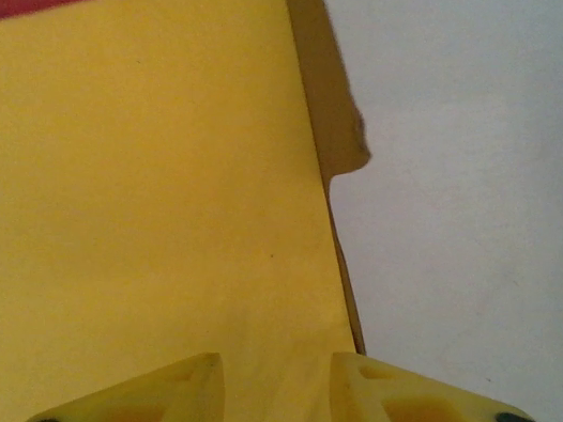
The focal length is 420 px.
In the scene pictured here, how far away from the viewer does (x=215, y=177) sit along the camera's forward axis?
0.404ft

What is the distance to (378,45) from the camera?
150mm

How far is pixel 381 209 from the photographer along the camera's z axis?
153mm

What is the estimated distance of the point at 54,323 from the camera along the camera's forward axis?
0.388ft

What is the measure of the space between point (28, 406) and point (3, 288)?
36mm

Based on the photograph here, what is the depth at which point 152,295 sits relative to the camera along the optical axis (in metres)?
0.12

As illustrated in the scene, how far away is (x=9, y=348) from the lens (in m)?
0.12

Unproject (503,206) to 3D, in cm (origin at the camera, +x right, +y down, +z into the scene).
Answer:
(8.3, -0.2, 15.9)

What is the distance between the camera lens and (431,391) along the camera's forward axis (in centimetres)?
7.1

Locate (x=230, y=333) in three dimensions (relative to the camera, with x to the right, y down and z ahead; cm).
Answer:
(-1.6, 3.7, 12.7)

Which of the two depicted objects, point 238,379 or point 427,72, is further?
point 427,72

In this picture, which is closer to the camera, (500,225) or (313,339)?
(313,339)

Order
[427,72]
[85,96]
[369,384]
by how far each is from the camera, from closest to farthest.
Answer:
[369,384]
[85,96]
[427,72]

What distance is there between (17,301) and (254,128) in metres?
0.08

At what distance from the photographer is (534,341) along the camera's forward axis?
0.536ft

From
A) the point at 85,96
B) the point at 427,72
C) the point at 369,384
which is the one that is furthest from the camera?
the point at 427,72

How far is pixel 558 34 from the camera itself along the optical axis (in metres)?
0.16

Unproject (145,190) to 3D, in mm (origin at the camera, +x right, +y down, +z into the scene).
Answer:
(-39, -6, 119)

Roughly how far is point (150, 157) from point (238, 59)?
4.0 centimetres

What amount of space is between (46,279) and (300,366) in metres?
0.08

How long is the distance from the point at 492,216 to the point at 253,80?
0.10 meters

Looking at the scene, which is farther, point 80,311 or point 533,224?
point 533,224

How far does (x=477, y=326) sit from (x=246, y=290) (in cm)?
9.3
